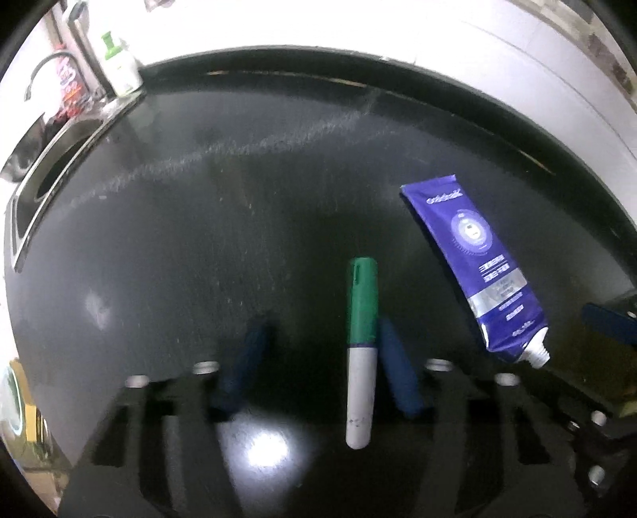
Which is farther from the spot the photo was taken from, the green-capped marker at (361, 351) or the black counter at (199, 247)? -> That would be the black counter.
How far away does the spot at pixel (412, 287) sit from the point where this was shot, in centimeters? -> The depth is 13.2 cm.
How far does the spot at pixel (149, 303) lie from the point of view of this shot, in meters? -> Around 0.128 m.
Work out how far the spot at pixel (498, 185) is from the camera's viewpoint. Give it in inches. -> That's 6.6 in.
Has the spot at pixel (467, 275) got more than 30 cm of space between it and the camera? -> nope
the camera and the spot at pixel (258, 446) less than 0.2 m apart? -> yep
